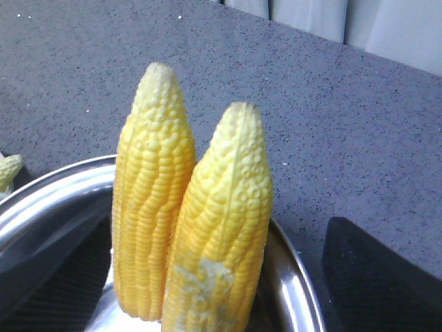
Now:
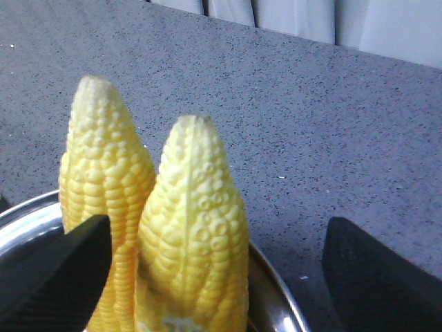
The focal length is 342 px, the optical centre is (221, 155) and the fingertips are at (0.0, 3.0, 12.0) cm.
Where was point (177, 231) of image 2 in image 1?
[223, 192]
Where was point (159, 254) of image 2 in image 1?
[206, 209]
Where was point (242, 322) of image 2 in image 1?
[258, 271]
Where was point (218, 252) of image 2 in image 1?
[251, 211]
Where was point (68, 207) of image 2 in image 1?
[126, 169]
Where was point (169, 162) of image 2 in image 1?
[222, 138]
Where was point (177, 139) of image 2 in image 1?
[231, 120]
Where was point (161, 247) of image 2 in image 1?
[208, 204]
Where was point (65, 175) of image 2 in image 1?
[127, 143]
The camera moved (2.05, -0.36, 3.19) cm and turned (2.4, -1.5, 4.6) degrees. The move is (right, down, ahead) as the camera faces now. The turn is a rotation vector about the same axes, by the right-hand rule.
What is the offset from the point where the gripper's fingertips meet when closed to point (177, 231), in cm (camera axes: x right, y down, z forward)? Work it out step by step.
Same point in image 1: (223, 192)
Lens distortion: small
With the camera's turn undone = (223, 192) rotated by (-2.4, 1.5, -4.6) degrees = (236, 206)
Disparity in x = 236 - 177 = 59 px
Pixels from centre = 236 - 221 = 15 px
Depth = (focal length * move right - pixels from centre * move ahead) / disparity = (342 * 2.05 - 15 * 3.19) / 59 = (701.1 - 47.85) / 59 = 653.25 / 59 = 11.1 cm
Right of the camera = (x - centre x) * depth / focal length = (177 - 221) * 11.1 / 342 = -1.4 cm
Down from the camera = (y - centre y) * depth / focal length = (231 - 155) * 11.1 / 342 = 2.5 cm
Offset = (right, down, depth) - fingertips = (-1.4, 2.5, 11.1) - (0.0, 3.0, 12.0) = (-1.4, -0.5, -0.9) cm
Between the fingers? yes
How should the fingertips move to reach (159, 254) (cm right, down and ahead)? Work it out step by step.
Same point in image 1: (206, 209)
Lens distortion: small
With the camera's turn undone = (206, 209) rotated by (-2.4, 1.5, -4.6) degrees = (220, 224)
Disparity in x = 220 - 159 = 61 px
Pixels from centre = 220 - 221 = -1 px
Depth = (focal length * move right - pixels from centre * move ahead) / disparity = (342 * 2.05 - (-1) * 3.19) / 61 = (701.1 - (-3.19)) / 61 = 704.29 / 61 = 11.5 cm
Right of the camera = (x - centre x) * depth / focal length = (159 - 221) * 11.5 / 342 = -2.1 cm
Down from the camera = (y - centre y) * depth / focal length = (254 - 155) * 11.5 / 342 = 3.3 cm
Offset = (right, down, depth) - fingertips = (-2.1, 3.3, 11.5) - (0.0, 3.0, 12.0) = (-2.1, 0.3, -0.5) cm
Between the fingers? maybe
